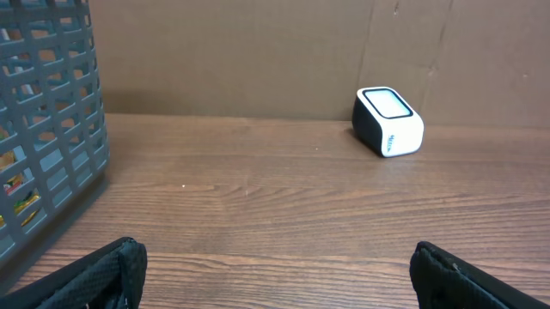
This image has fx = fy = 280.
(1) Determine if the end effector, advanced 0.25m along its pointing direction, would still be short of the white scanner at (388, 121).
Options: Yes | No
Solution: Yes
(2) In image terms, is the white scanner at (388, 121) left of the end effector?
Options: No | Yes
Solution: No
